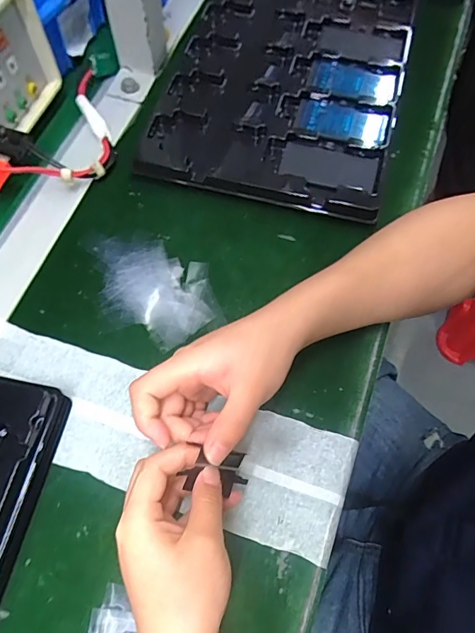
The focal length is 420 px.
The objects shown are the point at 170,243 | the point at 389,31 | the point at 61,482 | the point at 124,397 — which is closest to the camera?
the point at 61,482

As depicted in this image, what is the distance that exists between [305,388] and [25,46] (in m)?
0.389

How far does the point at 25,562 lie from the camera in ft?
0.869

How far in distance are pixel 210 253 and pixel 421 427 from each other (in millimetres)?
360

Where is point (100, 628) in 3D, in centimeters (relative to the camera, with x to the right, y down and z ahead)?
(-8.8, 20.2, 24.1)

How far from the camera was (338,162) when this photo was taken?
42.2 centimetres

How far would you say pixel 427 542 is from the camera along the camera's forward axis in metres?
0.289

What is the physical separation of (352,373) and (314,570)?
0.492 feet

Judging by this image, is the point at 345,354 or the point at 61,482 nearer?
the point at 61,482

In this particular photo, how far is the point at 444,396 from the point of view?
1.148 metres

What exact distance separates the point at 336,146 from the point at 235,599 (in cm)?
39.6

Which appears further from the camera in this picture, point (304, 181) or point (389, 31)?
point (389, 31)

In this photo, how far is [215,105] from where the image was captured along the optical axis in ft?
1.503

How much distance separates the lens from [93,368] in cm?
33.6

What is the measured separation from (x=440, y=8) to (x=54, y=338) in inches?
22.36

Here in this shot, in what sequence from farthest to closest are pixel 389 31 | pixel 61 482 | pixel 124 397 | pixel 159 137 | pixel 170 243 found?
pixel 389 31 > pixel 159 137 > pixel 170 243 > pixel 124 397 > pixel 61 482

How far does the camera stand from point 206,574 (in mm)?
198

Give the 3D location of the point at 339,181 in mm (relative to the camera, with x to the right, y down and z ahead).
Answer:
(92, -114, 403)

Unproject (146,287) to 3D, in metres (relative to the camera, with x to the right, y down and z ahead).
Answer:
(-0.077, -0.020, 0.370)

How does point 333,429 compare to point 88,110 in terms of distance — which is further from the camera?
point 88,110

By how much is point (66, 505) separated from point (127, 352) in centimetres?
12.4

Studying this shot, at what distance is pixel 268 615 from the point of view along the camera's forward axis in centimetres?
24.4

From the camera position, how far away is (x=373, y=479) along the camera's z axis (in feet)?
1.630
